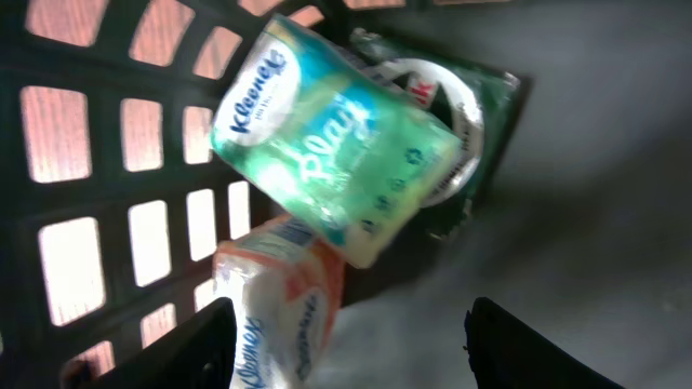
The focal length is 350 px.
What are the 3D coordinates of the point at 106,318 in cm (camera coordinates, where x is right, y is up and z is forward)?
(-6.8, -3.4, 9.7)

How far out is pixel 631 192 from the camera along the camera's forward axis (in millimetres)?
138

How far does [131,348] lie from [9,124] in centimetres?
6.9

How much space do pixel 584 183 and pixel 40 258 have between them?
0.18m

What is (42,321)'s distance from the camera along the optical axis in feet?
0.27

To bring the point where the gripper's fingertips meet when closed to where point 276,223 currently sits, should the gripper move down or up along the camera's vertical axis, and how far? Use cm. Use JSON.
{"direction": "up", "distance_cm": 2.4}

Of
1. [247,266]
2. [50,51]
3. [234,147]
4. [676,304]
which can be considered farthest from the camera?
[676,304]

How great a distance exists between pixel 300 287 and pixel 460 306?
8.8cm

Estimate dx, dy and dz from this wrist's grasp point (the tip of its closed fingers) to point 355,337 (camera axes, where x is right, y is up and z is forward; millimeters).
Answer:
(4, -38, 81)

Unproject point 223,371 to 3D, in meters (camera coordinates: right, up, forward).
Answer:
(-0.033, -0.046, 0.091)

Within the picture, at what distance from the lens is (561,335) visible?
6.05 inches

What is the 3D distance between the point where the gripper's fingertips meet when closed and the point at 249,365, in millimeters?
34

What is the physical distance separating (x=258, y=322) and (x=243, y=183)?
0.07 meters

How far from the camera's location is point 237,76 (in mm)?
130

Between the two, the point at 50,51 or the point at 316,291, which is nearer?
the point at 50,51

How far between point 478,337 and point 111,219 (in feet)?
0.33

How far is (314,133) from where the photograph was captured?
0.362 feet

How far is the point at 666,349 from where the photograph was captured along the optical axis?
14.5 cm

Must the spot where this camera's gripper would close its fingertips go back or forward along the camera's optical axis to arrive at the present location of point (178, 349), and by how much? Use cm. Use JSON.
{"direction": "back", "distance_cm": 2.6}

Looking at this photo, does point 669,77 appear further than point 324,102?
Yes

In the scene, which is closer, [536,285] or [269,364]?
[269,364]

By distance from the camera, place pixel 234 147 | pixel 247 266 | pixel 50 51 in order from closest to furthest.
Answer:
pixel 50 51 < pixel 247 266 < pixel 234 147

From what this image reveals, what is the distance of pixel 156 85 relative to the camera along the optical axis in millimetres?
103

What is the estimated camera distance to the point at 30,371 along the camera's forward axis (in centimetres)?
8.0

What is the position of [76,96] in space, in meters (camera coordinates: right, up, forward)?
(-0.065, 0.024, 0.083)

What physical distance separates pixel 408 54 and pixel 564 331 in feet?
0.45

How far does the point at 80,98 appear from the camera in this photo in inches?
3.32
